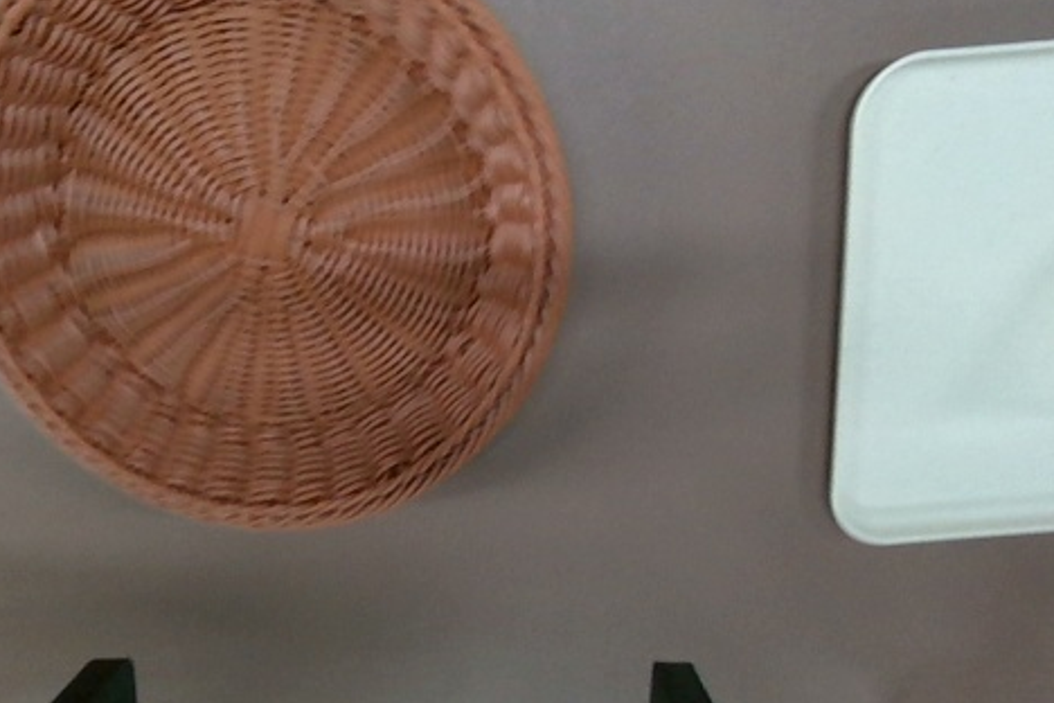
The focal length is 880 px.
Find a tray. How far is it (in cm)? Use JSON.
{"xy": [967, 291], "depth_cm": 46.3}
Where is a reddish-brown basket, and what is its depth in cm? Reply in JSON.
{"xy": [255, 206], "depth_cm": 43.7}
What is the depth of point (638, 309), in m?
0.468
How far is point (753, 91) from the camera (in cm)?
43.1
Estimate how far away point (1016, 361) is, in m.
0.475
